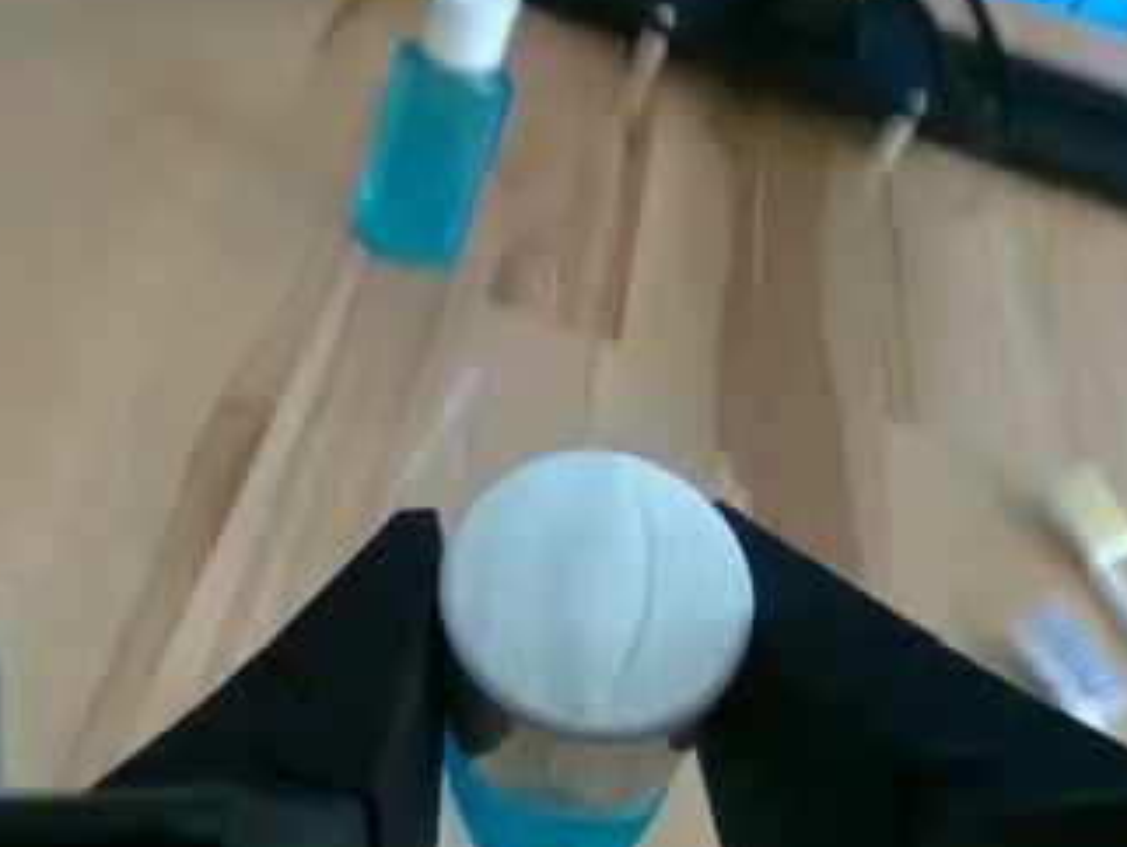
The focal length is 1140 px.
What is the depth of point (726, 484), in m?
0.322
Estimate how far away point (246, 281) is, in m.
0.329
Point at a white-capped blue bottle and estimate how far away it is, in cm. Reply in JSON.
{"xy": [449, 96], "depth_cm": 31.0}
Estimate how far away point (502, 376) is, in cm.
32.9
